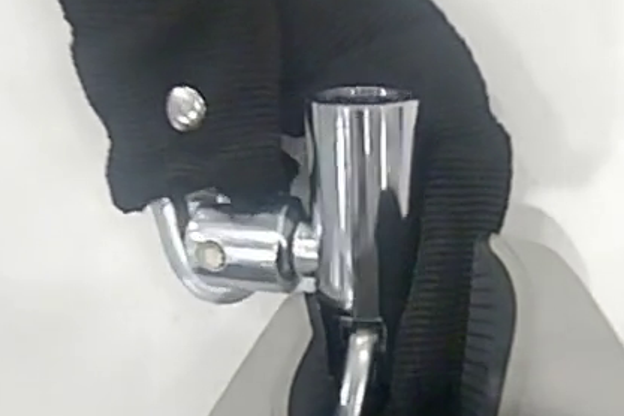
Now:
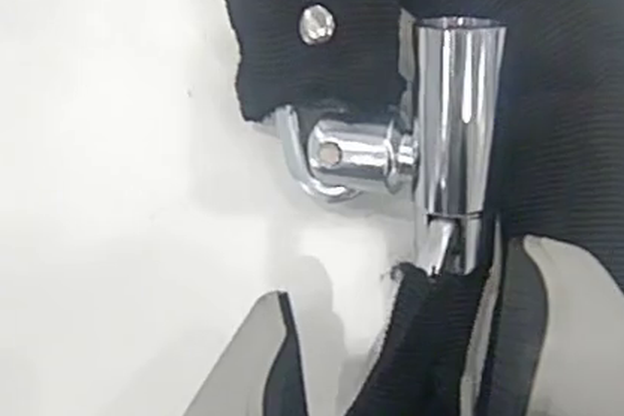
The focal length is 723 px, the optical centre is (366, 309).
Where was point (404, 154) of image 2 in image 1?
moved
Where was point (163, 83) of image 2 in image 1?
hidden
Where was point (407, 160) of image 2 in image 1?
moved
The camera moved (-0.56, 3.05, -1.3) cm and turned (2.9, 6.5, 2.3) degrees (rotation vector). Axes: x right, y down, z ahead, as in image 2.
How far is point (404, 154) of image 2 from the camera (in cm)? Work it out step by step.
In image 1: it moved, so can't triangulate
Depth by eye ≈ 13.8 cm
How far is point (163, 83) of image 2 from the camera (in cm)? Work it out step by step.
In image 1: hidden, so can't triangulate
Depth by eye ≈ 15.5 cm
